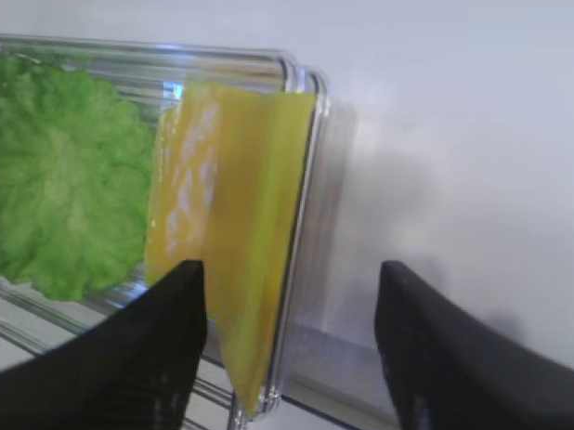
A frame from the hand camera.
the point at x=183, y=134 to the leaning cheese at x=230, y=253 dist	0.063 m
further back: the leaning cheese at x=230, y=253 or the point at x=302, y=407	The point at x=302, y=407
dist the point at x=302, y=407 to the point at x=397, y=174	0.120 m
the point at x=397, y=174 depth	0.193 m
